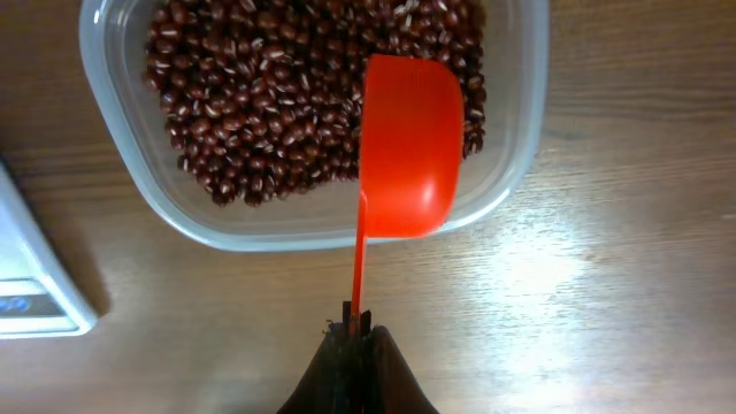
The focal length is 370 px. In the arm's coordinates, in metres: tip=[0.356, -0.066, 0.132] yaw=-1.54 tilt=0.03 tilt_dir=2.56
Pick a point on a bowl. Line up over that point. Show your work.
Bowl: at (303, 223)
Spot straight below the gripper: (370, 160)
Gap right in the image ~ -0.029 m
Gap up in the image ~ -0.006 m
Image right, in the arm's axes = (cos(yaw), sin(yaw)) = (cos(-1.54), sin(-1.54)) = (0.031, -1.000)
Image up, in the arm's axes = (-sin(yaw), cos(yaw)) = (1.000, 0.031)
Move = gap right * image right + gap up * image up = -0.029 * (0.031, -1.000) + (-0.006) * (1.000, 0.031) = (-0.007, 0.029) m
New position = tip + move = (0.356, -0.066) + (-0.007, 0.029) = (0.349, -0.037) m
Length of the move = sqrt((-0.007)**2 + 0.029**2) = 0.030 m
Lined up before moving (within 0.02 m)? 0.030 >= 0.02, so no
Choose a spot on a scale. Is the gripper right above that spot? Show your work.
Scale: at (44, 308)
Spot straight below the gripper: (370, 160)
Gap right in the image ~ -0.231 m
Gap up in the image ~ -0.107 m
Image right, in the arm's axes = (cos(yaw), sin(yaw)) = (cos(-1.54), sin(-1.54)) = (0.031, -1.000)
Image up, in the arm's axes = (-sin(yaw), cos(yaw)) = (1.000, 0.031)
Move = gap right * image right + gap up * image up = -0.231 * (0.031, -1.000) + (-0.107) * (1.000, 0.031) = (-0.114, 0.228) m
New position = tip + move = (0.356, -0.066) + (-0.114, 0.228) = (0.242, 0.162) m
Length of the move = sqrt((-0.114)**2 + 0.228**2) = 0.255 m
Lined up (within 0.02 m)? 0.255 >= 0.02, so no
